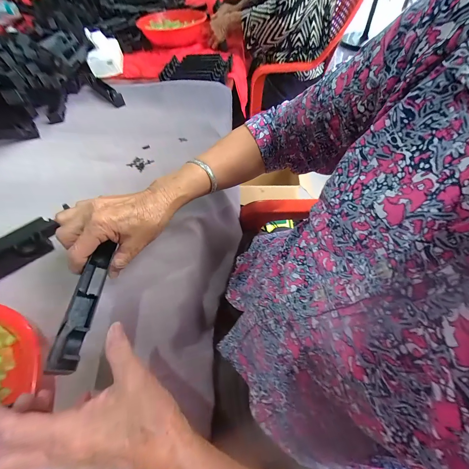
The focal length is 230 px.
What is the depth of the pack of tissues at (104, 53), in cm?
72.4
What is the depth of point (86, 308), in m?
0.250
